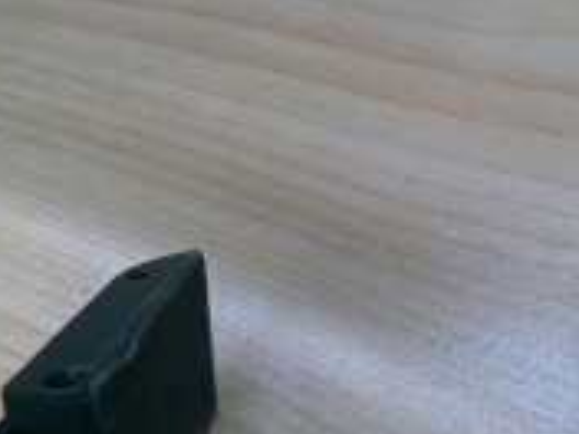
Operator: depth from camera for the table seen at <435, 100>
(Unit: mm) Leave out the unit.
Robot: 132
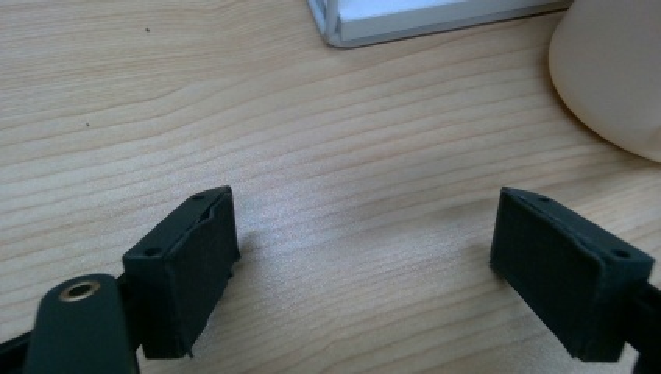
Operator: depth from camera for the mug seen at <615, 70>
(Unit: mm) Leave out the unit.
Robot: 107
